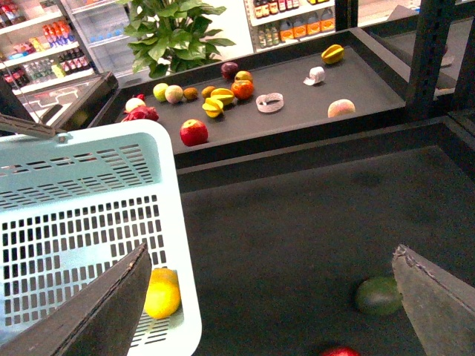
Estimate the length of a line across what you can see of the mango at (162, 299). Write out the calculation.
True size ~ 7.2 cm
Edge pixels: (162, 268), (162, 318)
Size in pixels = 318 - 268 = 50 px
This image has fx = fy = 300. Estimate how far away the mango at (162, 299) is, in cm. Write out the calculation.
Depth = focal length * true size / size in pixels = 300 * 7.2 / 50 = 43.2 cm
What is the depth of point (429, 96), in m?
0.738
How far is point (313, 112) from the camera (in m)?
1.039
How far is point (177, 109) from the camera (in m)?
1.318
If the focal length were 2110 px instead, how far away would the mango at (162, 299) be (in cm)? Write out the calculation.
Depth = focal length * true size / size in pixels = 2110 * 7.2 / 50 = 303.8 cm
